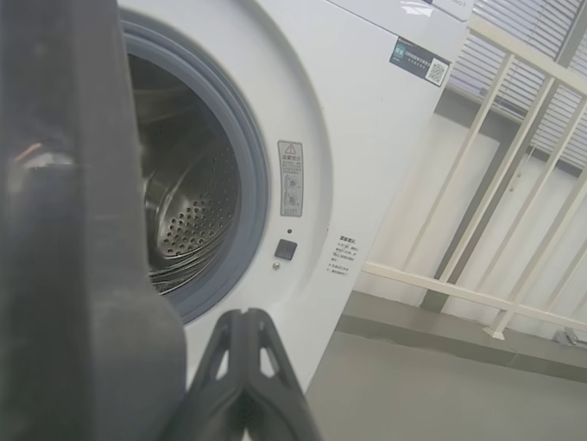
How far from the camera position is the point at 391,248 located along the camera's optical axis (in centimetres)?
168.4

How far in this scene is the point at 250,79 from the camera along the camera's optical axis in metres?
0.43

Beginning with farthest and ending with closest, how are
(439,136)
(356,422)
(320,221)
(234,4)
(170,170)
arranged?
(439,136) > (356,422) > (170,170) > (320,221) > (234,4)

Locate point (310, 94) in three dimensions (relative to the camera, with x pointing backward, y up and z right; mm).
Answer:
(-437, 121, 16)

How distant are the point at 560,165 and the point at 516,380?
0.83m

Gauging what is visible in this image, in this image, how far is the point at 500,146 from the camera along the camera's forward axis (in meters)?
1.68

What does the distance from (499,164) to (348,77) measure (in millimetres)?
1435

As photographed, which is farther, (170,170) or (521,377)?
(521,377)

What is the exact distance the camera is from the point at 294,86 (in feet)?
1.43

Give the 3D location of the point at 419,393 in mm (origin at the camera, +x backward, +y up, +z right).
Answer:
(-1246, -519, 377)

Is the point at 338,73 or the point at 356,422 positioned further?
the point at 356,422

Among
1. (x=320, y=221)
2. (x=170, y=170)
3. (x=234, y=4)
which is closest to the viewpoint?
(x=234, y=4)

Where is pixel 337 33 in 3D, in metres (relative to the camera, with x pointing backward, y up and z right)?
(-0.424, 0.172, 0.040)

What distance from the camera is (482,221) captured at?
5.812 ft

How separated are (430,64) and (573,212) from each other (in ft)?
5.22

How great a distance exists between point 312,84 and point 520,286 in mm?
1692

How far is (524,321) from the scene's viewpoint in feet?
6.38

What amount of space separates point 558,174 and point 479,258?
0.42 m

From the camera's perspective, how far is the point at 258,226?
46.9 cm

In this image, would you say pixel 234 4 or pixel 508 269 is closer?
pixel 234 4

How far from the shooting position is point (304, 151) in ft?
1.51

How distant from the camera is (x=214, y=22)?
40.1cm

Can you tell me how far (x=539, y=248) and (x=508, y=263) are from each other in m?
0.13
